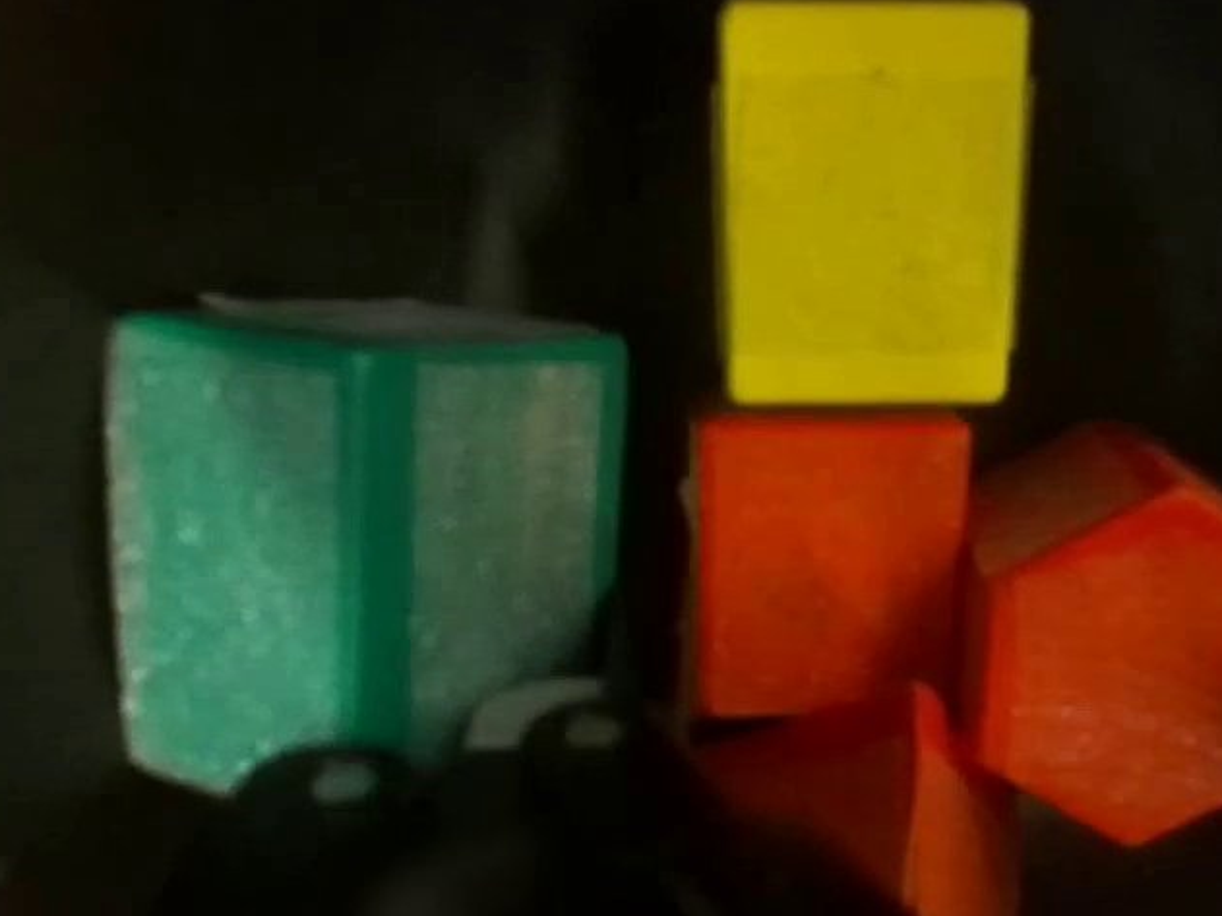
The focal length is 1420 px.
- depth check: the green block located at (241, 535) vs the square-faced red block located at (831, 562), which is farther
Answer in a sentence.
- Checking the green block located at (241, 535) against the square-faced red block located at (831, 562), the farther from the camera turns out to be the square-faced red block.
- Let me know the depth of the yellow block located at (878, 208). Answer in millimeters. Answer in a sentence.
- The yellow block located at (878, 208) appears at a camera distance of 130mm.
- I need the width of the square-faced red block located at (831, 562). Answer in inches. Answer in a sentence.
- The square-faced red block located at (831, 562) has a width of 1.1in.
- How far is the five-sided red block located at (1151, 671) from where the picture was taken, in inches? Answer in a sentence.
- In this image, the depth of the five-sided red block located at (1151, 671) is roughly 5.6in.
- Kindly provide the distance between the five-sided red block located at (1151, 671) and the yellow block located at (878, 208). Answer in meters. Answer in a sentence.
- Between the five-sided red block located at (1151, 671) and the yellow block located at (878, 208), the distance is 0.053m.
